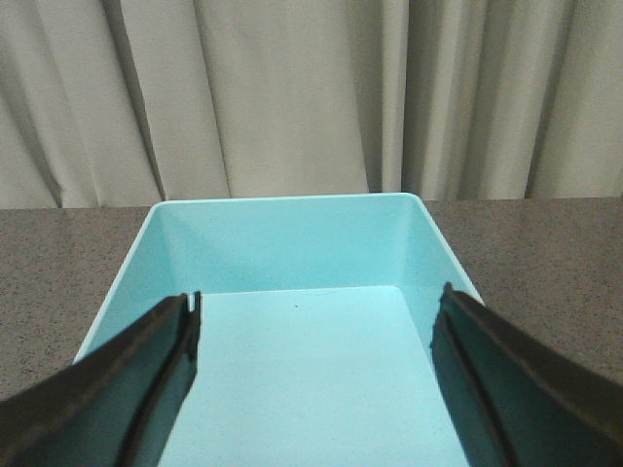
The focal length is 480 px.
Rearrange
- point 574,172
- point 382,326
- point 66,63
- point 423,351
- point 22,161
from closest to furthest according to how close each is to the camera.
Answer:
1. point 423,351
2. point 382,326
3. point 66,63
4. point 22,161
5. point 574,172

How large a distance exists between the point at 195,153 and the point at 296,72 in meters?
0.161

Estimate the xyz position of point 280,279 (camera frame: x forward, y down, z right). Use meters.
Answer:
(0.466, 0.066, -0.031)

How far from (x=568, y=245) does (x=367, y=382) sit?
32.1 centimetres

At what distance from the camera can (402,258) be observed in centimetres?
45.7

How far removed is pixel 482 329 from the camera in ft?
0.295

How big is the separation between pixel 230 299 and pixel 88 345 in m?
0.196

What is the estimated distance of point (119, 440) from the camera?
0.078 meters

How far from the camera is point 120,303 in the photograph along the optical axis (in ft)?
1.058

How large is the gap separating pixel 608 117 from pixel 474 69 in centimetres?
17.8

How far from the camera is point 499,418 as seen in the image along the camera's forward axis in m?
0.084

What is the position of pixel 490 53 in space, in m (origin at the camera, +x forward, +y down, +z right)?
(0.614, -0.202, 0.227)

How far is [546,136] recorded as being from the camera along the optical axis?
661 mm

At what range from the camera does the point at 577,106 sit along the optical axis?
620mm

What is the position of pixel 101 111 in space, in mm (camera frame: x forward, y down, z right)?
(569, -119, -249)

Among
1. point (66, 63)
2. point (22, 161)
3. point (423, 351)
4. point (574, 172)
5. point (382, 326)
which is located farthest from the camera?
point (574, 172)

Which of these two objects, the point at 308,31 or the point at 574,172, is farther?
the point at 574,172

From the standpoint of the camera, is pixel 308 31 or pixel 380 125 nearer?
pixel 308 31

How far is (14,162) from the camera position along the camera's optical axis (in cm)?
60.6

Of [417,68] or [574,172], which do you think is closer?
[417,68]

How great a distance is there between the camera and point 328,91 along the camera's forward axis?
1.891 ft

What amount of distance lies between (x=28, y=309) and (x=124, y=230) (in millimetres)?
152

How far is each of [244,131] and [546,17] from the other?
0.382 meters
